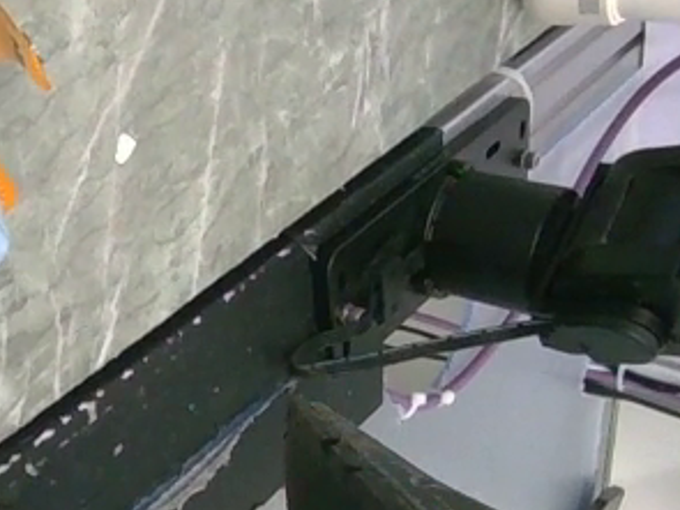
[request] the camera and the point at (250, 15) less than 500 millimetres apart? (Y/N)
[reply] Y
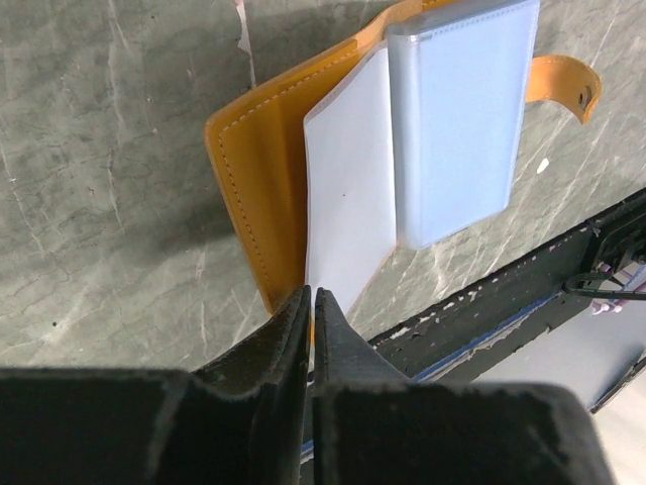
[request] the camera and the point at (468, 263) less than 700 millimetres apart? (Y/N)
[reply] Y
